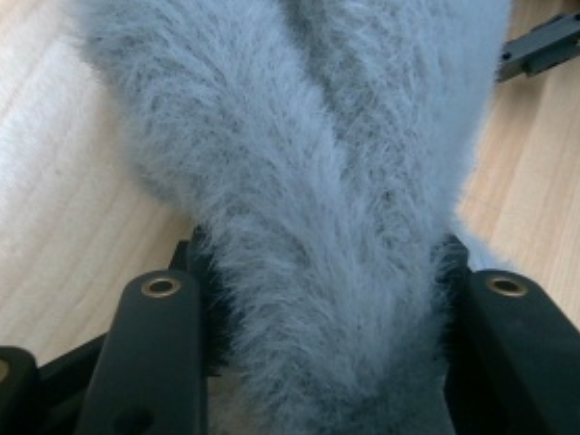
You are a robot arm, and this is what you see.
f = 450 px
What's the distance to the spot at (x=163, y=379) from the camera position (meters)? roughly 0.055 m
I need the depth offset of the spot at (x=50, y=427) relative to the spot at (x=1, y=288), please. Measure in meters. roughly -0.057 m
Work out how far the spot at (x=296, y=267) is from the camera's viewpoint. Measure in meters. roughly 0.078 m
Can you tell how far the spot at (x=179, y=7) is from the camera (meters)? roughly 0.081 m
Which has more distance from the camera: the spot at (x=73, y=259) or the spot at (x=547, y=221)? the spot at (x=547, y=221)
